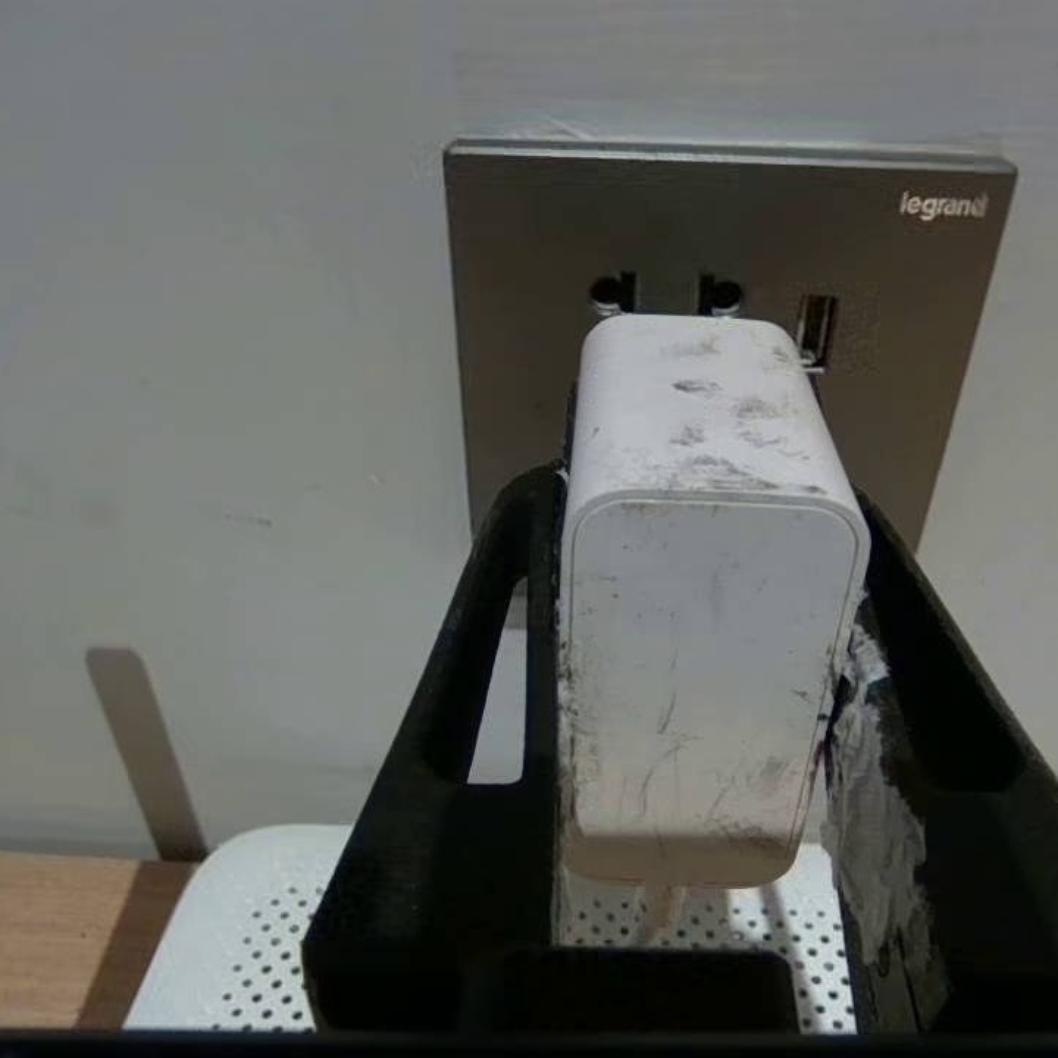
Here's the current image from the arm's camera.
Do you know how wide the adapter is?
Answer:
I'd estimate 0.030 metres.
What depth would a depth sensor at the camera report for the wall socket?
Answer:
The depth is 0.151 metres.
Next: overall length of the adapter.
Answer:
It's about 0.070 metres long.
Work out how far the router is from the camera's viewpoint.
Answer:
Its depth is about 0.200 metres.
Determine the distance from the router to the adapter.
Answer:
It's about 0.156 metres.
